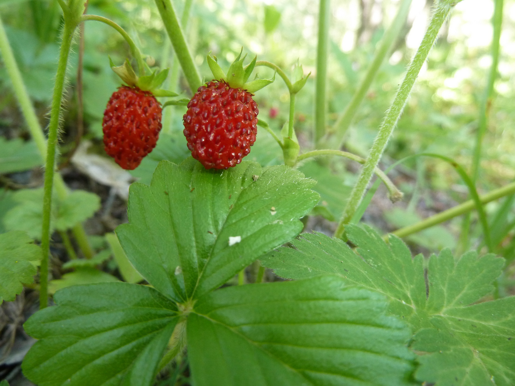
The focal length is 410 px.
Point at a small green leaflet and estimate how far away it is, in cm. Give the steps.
Location: (210, 223)
Edge pixels: (125, 251), (312, 186)
Size in pixels = √((312 − 125)² + (251 − 186)²) = 198 px
Physical size ≈ 3.0 cm
Distance = focal length × physical size ÷ size in pixels = 410 × 3.0 ÷ 198 = 6.2 cm
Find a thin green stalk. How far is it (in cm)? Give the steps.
Location: (51, 162)
Edge pixels: (41, 308), (66, 24)
Size in pixels = √((66 − 41)² + (308 − 24)²) = 285 px
Physical size ≈ 4.5 cm
Distance = focal length × physical size ÷ size in pixels = 410 × 4.5 ÷ 285 = 6.5 cm
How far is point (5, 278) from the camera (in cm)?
6.4
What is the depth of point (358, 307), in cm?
5.4
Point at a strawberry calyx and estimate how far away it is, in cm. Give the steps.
Location: (143, 79)
Edge pixels: (111, 66), (178, 94)
Size in pixels = √((178 − 111)² + (94 − 66)²) = 73 px
Physical size ≈ 1.3 cm
Distance = focal length × physical size ÷ size in pixels = 410 × 1.3 ÷ 73 = 7.3 cm
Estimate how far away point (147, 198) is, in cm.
6.3
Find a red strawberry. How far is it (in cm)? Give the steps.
Location: (223, 117)
Edge pixels: (208, 168), (240, 53)
Size in pixels = √((240 − 208)² + (168 − 53)²) = 119 px
Physical size ≈ 1.8 cm
Distance = focal length × physical size ÷ size in pixels = 410 × 1.8 ÷ 119 = 6.2 cm
